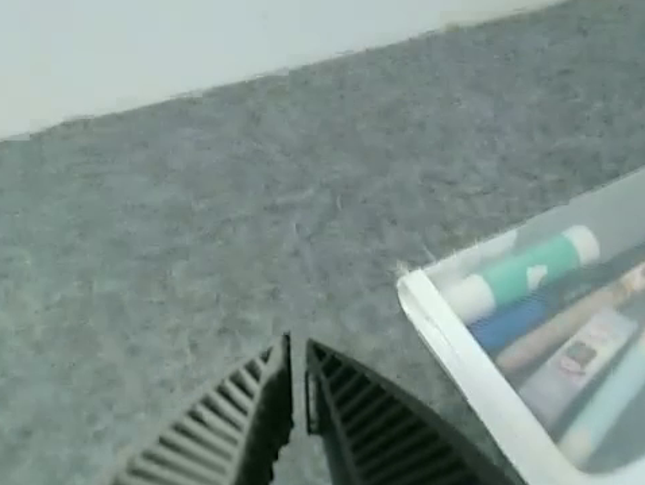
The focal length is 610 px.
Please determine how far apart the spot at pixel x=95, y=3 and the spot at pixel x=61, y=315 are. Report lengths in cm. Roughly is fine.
Around 23 centimetres, point to point.
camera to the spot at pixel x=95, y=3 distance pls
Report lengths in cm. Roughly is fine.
Its depth is about 44 centimetres.
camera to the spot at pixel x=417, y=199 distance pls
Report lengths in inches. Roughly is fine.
Maybe 14 inches.
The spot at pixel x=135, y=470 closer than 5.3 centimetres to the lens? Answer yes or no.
No.
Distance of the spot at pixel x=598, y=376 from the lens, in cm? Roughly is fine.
26 centimetres from the camera.
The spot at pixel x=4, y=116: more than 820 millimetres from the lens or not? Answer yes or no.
No.
